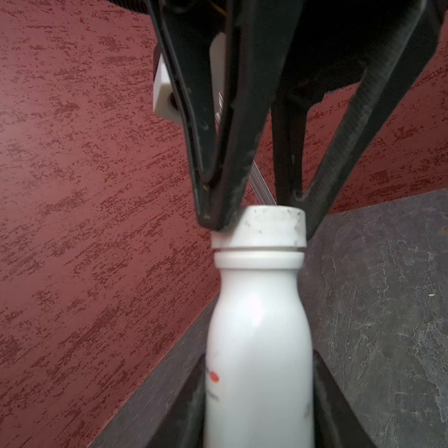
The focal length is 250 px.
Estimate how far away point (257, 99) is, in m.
0.058
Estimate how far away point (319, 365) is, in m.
0.084
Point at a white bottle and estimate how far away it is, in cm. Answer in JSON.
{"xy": [260, 367], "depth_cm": 6.6}
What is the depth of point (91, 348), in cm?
43.5
